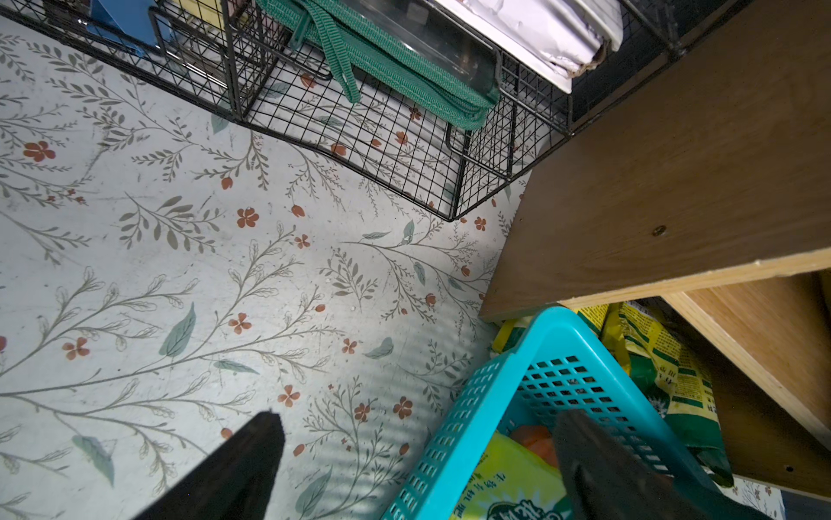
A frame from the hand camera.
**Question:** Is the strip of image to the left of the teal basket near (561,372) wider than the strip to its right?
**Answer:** yes

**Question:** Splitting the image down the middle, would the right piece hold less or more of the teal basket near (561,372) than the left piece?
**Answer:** more

